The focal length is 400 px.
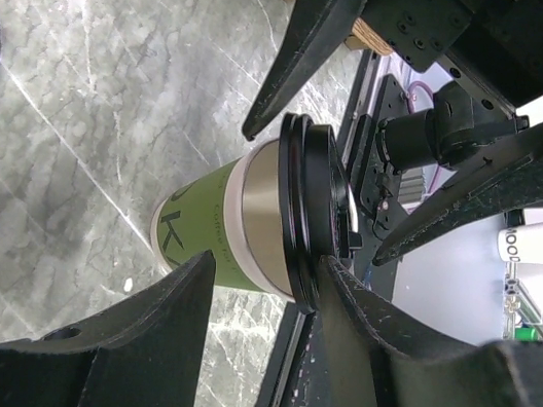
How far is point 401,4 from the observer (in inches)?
6.40

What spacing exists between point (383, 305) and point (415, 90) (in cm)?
53.6

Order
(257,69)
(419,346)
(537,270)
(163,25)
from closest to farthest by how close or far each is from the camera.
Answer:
1. (419,346)
2. (163,25)
3. (257,69)
4. (537,270)

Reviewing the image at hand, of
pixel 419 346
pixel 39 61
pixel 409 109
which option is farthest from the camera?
pixel 409 109

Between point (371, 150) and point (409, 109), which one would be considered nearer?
point (371, 150)

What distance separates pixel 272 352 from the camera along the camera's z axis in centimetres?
32.3

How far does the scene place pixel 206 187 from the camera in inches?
8.09

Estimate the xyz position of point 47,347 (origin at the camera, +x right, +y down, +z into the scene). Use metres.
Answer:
(-0.035, 0.023, 0.063)

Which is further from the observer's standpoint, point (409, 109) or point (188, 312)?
point (409, 109)

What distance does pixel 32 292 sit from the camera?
0.213 m

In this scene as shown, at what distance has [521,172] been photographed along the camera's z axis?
0.425ft

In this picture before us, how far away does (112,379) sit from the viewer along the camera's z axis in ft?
0.203

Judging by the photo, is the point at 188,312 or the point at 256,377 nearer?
the point at 188,312

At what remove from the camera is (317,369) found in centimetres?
35.4

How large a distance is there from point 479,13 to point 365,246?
31.0cm

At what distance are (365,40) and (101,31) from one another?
266mm

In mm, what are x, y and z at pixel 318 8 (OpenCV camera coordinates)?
(16, -66, 138)

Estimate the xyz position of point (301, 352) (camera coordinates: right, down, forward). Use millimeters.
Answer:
(27, 130, 346)

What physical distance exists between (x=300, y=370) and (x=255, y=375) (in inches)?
2.00

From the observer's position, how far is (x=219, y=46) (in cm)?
33.0

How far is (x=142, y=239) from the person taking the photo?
0.261 meters

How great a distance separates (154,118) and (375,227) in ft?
0.879
